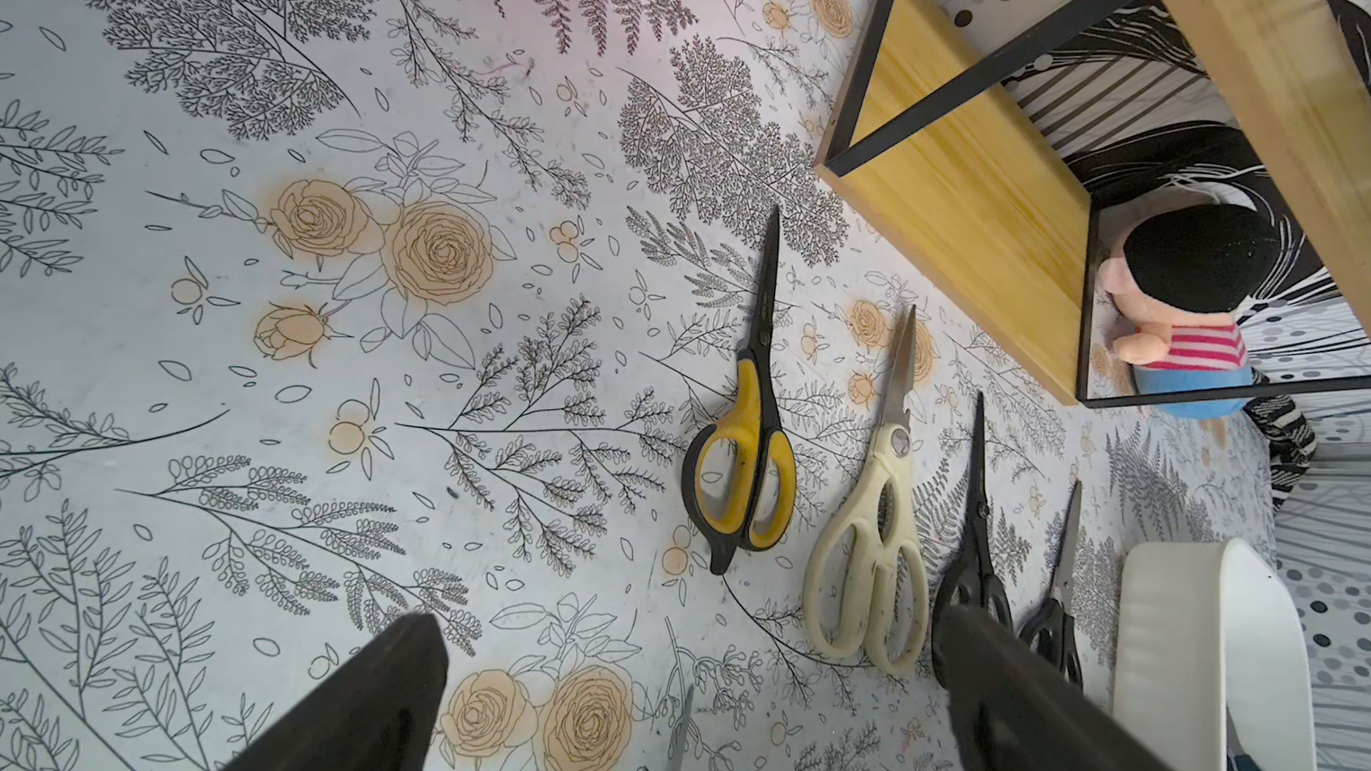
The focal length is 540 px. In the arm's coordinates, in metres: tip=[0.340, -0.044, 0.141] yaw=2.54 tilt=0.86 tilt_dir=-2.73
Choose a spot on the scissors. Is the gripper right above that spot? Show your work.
Scissors: pixel (881, 493)
Spot straight below the gripper: (502, 544)
Error right in the picture ≈ 0.196 m
Error up in the picture ≈ 0.011 m
Picture right, in the arm's axes = (cos(yaw), sin(yaw)) = (cos(2.54), sin(2.54)) = (-0.824, 0.566)
Picture up, in the arm's axes = (-sin(yaw), cos(yaw)) = (-0.566, -0.824)
Move = error right × picture right + error up × picture up = 0.196 × (-0.824, 0.566) + 0.011 × (-0.566, -0.824) = (-0.168, 0.102) m
New position = tip + move = (0.340, -0.044) + (-0.168, 0.102) = (0.172, 0.058) m
Length of the move = √((-0.168)² + 0.102²) = 0.197 m
Lined up (within 0.02 m)? 0.197 ≥ 0.02, so no
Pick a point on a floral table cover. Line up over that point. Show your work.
Floral table cover: pixel (345, 188)
Spot straight below the gripper: (502, 544)
Error right in the picture ≈ -0.064 m
Error up in the picture ≈ 0.118 m
Picture right, in the arm's axes = (cos(yaw), sin(yaw)) = (cos(2.54), sin(2.54)) = (-0.824, 0.566)
Picture up, in the arm's axes = (-sin(yaw), cos(yaw)) = (-0.566, -0.824)
Move = error right × picture right + error up × picture up = -0.064 × (-0.824, 0.566) + 0.118 × (-0.566, -0.824) = (-0.014, -0.133) m
New position = tip + move = (0.340, -0.044) + (-0.014, -0.133) = (0.326, -0.177) m
Length of the move = √((-0.014)² + (-0.133)²) = 0.134 m
Lined up before the move (within 0.02 m)? 0.134 ≥ 0.02, so no
